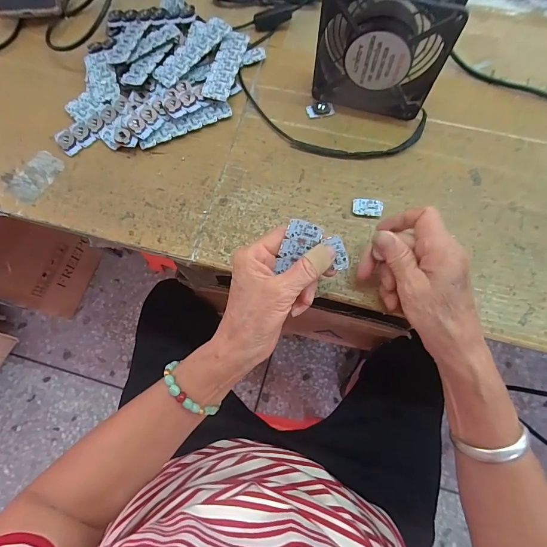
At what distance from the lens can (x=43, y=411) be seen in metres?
1.023

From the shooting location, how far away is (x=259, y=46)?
1.315ft

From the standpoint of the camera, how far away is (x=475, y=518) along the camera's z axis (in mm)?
289

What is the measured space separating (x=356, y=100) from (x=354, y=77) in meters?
0.029

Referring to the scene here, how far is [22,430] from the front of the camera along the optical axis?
1.011 m

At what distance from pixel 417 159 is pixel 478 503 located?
0.326 metres

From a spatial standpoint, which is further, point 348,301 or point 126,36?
point 126,36

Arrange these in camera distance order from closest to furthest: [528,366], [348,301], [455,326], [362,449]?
[455,326] < [348,301] < [362,449] < [528,366]

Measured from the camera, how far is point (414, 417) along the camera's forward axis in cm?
45.9

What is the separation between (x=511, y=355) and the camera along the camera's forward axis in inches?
41.15

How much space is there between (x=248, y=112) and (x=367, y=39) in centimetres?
13.9

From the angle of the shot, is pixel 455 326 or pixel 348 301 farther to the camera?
pixel 348 301

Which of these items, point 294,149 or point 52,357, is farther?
point 52,357

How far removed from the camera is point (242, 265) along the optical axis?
27.0 cm

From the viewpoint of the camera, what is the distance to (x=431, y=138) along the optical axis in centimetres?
36.2

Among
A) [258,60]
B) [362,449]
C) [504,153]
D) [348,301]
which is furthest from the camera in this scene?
[362,449]

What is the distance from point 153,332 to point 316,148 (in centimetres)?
43.0

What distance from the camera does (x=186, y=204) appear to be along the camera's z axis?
13.76 inches

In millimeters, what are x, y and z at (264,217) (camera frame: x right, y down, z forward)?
(-9, -58, 345)

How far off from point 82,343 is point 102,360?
0.091 m

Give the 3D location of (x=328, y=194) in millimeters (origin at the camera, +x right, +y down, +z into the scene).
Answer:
(58, -83, 351)

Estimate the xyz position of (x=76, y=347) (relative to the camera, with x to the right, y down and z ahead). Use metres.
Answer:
(-0.633, 0.237, 1.074)

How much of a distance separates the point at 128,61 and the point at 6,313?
3.435 ft
